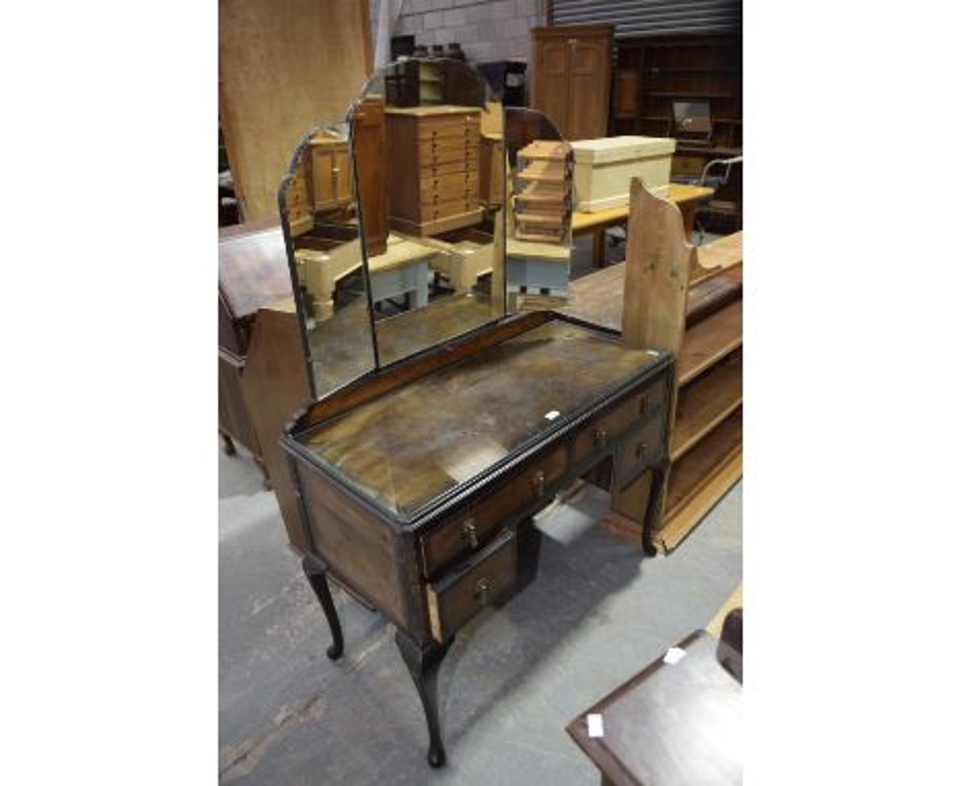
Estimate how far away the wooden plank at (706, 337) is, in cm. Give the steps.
Edges: (741, 301), (679, 385)
Physical size ≈ 44.3 cm
Size in pixels = √((741 - 679)² + (385 - 301)²) = 104 px
Focal length ≈ 620 px
Depth = focal length × physical size / size in pixels = 620 × 44.3 / 104 = 264.1 cm
